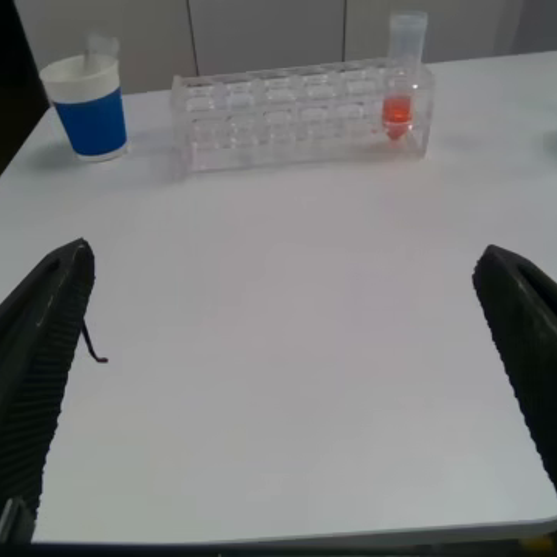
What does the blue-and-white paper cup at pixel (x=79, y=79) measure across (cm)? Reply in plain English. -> Maybe 6.3 cm.
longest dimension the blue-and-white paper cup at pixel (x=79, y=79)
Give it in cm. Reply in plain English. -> Somewhere around 10.7 cm.
